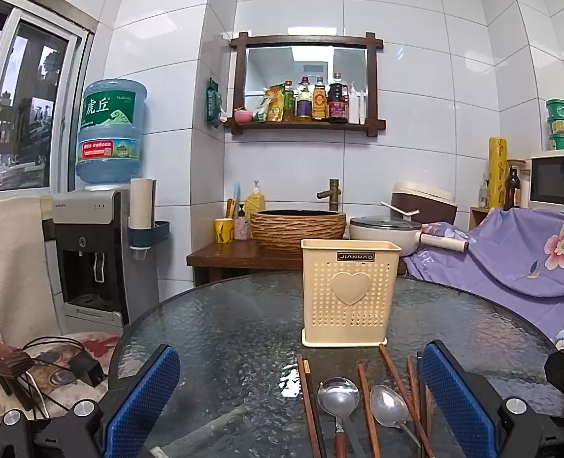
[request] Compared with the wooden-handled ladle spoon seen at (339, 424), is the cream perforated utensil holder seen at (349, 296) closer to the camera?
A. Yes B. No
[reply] B
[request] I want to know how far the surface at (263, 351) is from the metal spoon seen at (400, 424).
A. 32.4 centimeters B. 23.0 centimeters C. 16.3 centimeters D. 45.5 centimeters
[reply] B
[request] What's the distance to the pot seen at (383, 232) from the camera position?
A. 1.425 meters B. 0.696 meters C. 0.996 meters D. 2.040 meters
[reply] C
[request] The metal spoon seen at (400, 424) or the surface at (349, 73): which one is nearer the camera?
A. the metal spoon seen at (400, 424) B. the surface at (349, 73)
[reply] A
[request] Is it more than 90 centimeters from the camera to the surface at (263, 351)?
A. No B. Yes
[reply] A
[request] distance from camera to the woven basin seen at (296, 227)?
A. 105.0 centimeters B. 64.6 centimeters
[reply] A
